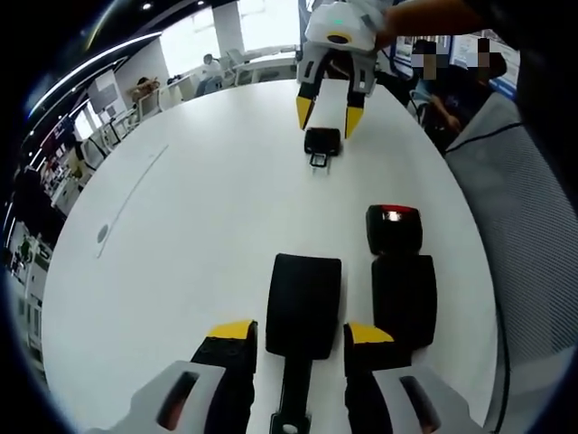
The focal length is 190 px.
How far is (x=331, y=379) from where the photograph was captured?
0.383ft

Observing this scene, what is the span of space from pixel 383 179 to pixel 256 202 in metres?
0.16

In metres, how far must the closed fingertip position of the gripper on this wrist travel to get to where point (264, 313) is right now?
0.05

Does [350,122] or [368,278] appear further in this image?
[350,122]

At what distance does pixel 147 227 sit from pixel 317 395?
27.7 cm

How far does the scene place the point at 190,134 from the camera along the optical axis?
336 millimetres

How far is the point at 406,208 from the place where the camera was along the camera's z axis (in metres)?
0.16

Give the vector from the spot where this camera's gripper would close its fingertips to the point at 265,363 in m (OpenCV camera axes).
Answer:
(-0.029, 0.048, 0.011)

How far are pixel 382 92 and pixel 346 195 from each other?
48.1 centimetres

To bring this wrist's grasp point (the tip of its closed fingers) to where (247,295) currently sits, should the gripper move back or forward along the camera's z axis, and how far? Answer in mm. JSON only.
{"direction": "forward", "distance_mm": 43}

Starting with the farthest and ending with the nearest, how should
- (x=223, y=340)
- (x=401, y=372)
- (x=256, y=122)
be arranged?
1. (x=256, y=122)
2. (x=223, y=340)
3. (x=401, y=372)

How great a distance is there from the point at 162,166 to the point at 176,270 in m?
0.23

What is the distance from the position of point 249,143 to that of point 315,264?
0.24 m

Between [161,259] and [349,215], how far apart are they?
0.22 meters

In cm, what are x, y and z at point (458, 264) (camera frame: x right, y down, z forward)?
(18.0, 3.7, 15.5)

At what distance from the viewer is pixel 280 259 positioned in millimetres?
140

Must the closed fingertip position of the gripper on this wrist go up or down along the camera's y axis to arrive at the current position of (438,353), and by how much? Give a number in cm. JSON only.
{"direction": "down", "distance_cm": 5.4}

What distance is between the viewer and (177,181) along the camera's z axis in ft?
0.82

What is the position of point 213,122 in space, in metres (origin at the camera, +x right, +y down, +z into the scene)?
(-0.185, -0.241, 0.350)

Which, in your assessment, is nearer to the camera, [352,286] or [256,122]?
[352,286]

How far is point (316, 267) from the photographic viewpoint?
137mm

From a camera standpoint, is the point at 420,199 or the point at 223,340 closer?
the point at 223,340

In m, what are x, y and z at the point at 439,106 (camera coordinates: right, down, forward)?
(0.735, -0.641, 0.621)

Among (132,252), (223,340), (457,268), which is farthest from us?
(132,252)

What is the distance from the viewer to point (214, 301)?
0.16 metres

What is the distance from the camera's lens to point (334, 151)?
9.65 inches

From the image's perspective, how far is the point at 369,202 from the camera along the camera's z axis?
0.671ft
